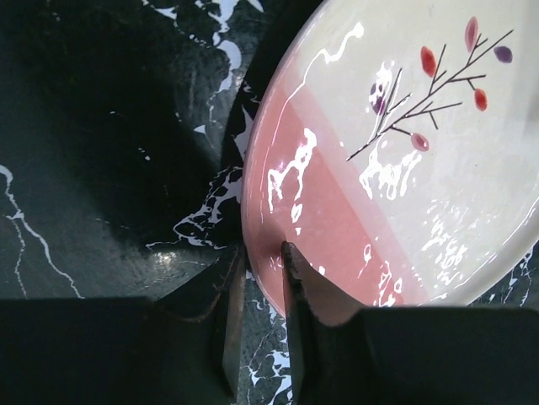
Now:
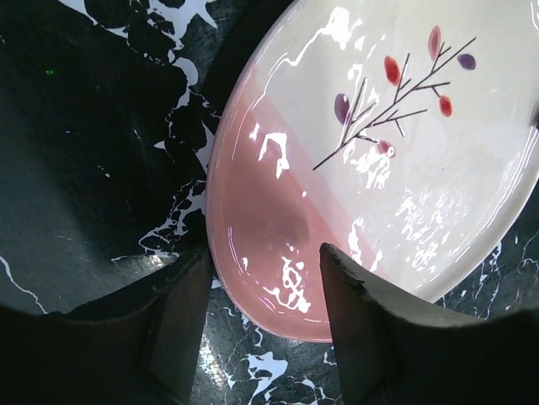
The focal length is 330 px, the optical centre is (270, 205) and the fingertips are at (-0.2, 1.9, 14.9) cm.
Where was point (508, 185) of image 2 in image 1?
out of view
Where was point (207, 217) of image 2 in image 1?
[242, 205]
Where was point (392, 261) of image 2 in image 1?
[424, 259]
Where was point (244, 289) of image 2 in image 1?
[275, 283]
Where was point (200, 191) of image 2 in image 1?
[237, 178]
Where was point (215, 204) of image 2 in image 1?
[251, 192]
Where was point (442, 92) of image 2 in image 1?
[477, 85]
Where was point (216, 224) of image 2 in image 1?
[252, 214]
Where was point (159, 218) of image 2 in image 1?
[195, 205]
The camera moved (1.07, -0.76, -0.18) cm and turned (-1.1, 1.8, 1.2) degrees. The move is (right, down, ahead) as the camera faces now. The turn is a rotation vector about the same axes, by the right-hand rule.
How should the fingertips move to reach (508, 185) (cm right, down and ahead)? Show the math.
In image 1: out of view, so can't triangulate
Depth ≈ 20.9 cm
Right of the camera ≈ 15.3 cm
Down from the camera ≈ -1.3 cm
Offset = (right, down, depth) - fingertips = (15.3, -1.3, 20.9) - (-0.2, 1.9, 14.9) = (15.5, -3.2, 6.0) cm
Between the fingers? no
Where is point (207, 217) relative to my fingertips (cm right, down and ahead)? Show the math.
In image 1: (242, 205)
Lens distortion: small
Corrected for the turn = (242, 205) rotated by (1.1, -1.8, -1.2) degrees = (231, 199)
Parallax in x = 231 - 207 = 24 px
Pixels from centre = 231 - 270 = -39 px
Depth = (focal length * move right - pixels from centre * move ahead) / parallax = (330 * 1.07 - (-39) * (-0.18)) / 24 = (353.1 - 7.02) / 24 = 346.08 / 24 = 14.4 cm
Right of the camera = (x - centre x) * depth / focal length = (207 - 270) * 14.4 / 330 = -2.7 cm
Down from the camera = (y - centre y) * depth / focal length = (217 - 205) * 14.4 / 330 = 0.5 cm
Offset = (right, down, depth) - fingertips = (-2.7, 0.5, 14.4) - (-0.2, 1.9, 14.9) = (-2.5, -1.4, -0.5) cm
Between the fingers? maybe
